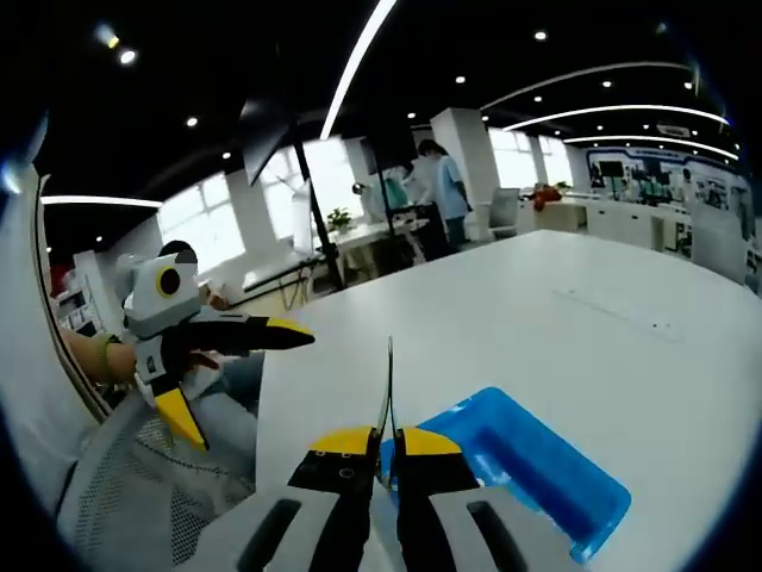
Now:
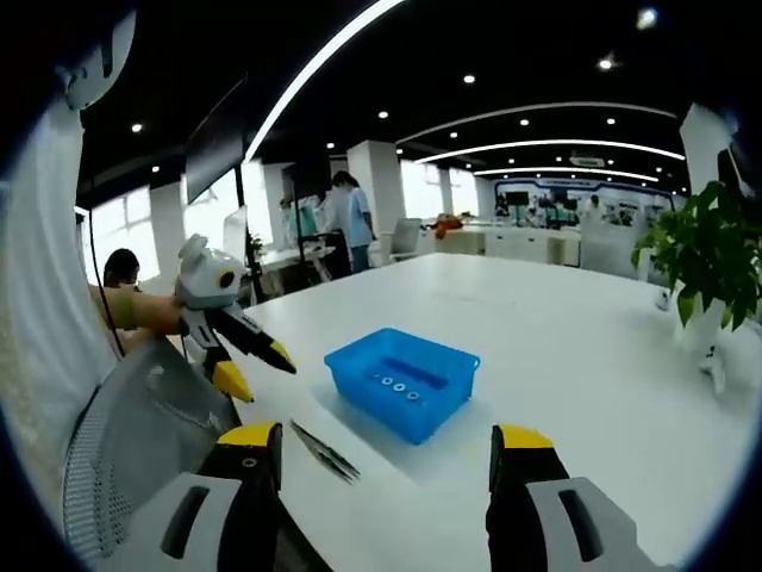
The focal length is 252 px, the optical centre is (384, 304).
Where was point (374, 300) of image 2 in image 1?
[475, 299]
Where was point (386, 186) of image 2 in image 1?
[477, 154]
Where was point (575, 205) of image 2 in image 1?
[667, 179]
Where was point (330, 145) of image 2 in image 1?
[411, 115]
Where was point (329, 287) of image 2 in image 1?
[416, 273]
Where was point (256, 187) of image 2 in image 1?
[339, 162]
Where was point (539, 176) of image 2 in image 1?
[629, 146]
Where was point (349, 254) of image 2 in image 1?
[444, 226]
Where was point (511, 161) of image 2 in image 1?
[599, 128]
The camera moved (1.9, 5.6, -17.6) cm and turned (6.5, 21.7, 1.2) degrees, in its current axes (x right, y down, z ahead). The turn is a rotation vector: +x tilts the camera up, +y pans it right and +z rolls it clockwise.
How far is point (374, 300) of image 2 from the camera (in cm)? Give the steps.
Match in image 1: (475, 299)
Lens distortion: small
Without the rotation = (475, 299) rotated by (-6.5, -21.7, -1.2) degrees = (376, 327)
Shift in y = 327 - 300 = 27 px
Pixels from centre = 327 - 304 = 23 px
Depth = (focal length * move down - pixels from centre * move ahead) / shift = (252 * 5.6 - 23 * (-17.6)) / 27 = (1411.2 - (-404.8)) / 27 = 1816 / 27 = 67.3 cm
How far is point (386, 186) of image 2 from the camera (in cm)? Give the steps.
Match in image 1: (477, 154)
Lens distortion: too large to triangulate
Depth ≈ 387.1 cm
